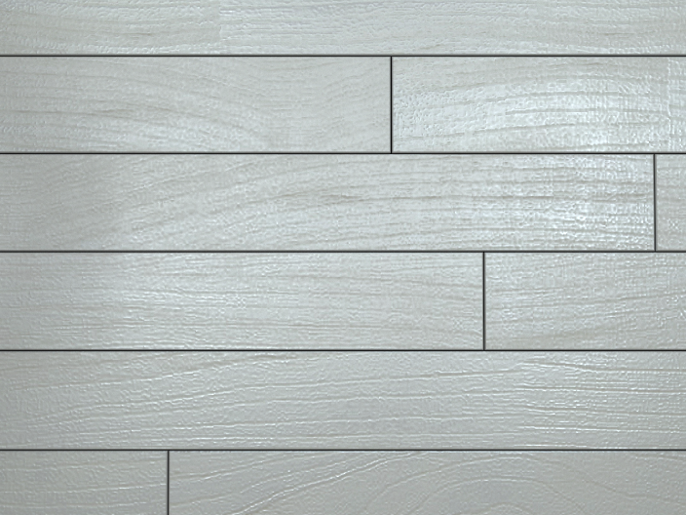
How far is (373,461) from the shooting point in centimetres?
114

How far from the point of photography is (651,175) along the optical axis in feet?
3.77

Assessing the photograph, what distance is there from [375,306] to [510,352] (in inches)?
7.4

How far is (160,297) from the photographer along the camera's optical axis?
1.15 m

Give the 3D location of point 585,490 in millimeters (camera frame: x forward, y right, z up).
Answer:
(1140, 319, -306)

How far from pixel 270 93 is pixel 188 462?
0.50 metres

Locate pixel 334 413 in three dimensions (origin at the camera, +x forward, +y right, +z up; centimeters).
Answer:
(114, -1, -21)

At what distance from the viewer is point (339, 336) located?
114 cm

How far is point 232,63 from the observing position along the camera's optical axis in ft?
3.78

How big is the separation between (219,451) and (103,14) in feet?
1.98

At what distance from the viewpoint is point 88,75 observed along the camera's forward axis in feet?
3.78

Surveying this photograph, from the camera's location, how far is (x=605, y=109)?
1150 mm

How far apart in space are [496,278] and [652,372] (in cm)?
24

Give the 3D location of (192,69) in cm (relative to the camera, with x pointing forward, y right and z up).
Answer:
(115, -20, 25)

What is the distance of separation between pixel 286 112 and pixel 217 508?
531 mm

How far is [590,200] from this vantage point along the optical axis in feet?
3.76

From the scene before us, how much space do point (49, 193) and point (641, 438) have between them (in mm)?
849

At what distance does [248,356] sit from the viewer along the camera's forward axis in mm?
1145
